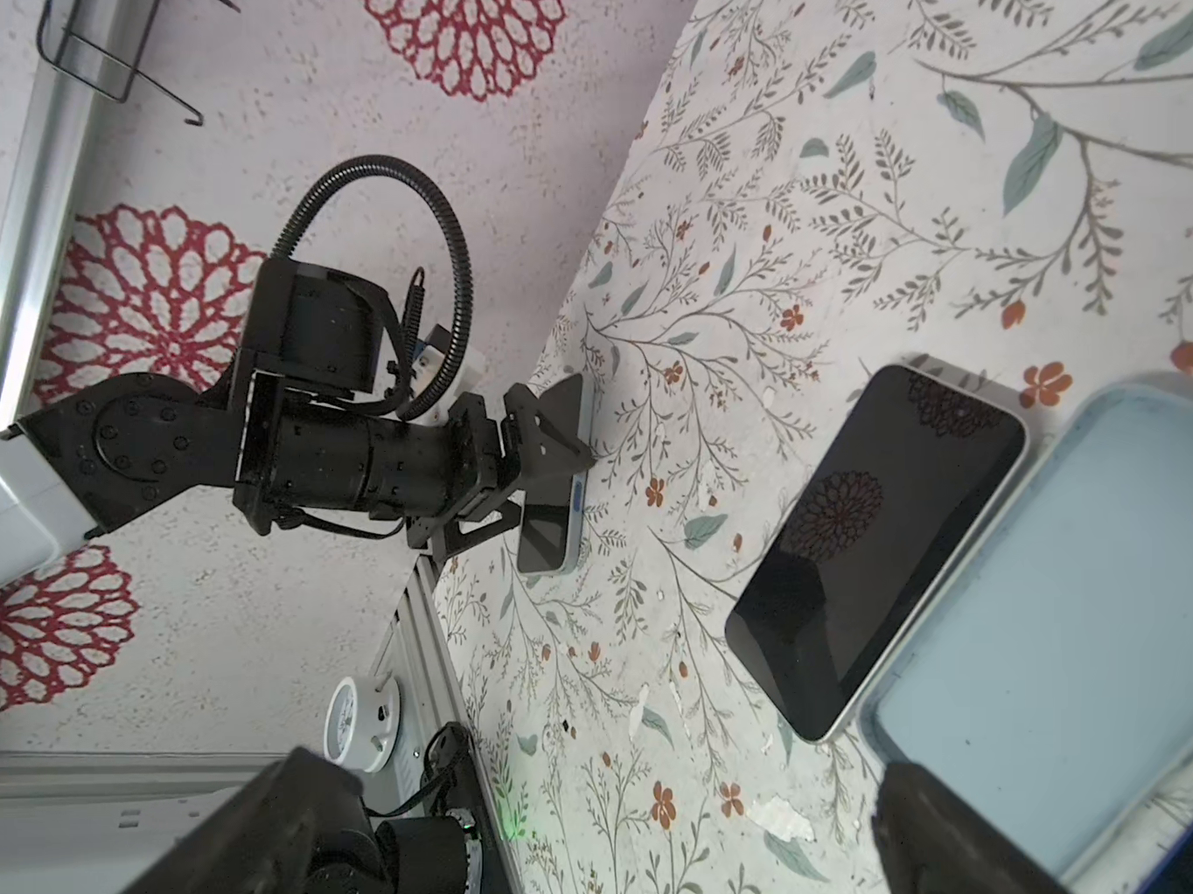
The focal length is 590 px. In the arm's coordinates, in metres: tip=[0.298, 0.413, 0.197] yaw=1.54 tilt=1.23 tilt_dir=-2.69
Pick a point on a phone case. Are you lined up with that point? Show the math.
Phone case: pixel (1126, 602)
Where the gripper would land if lowered straight down: (1035, 818)
Offset right in the image ≈ 0.044 m
Offset up in the image ≈ 0.054 m
Image right, in the arm's axes = (cos(yaw), sin(yaw)) = (cos(1.54), sin(1.54)) = (0.031, 1.000)
Image up, in the arm's axes = (-sin(yaw), cos(yaw)) = (-1.000, 0.031)
Move = offset right * image right + offset up * image up = 0.044 * (0.031, 1.000) + 0.054 * (-1.000, 0.031) = (-0.053, 0.046) m
New position = tip + move = (0.298, 0.413) + (-0.053, 0.046) = (0.245, 0.459) m
Distance to move = sqrt((-0.053)^2 + 0.046^2) = 0.070 m
Lined up (within 0.02 m)? 0.070 >= 0.02, so no
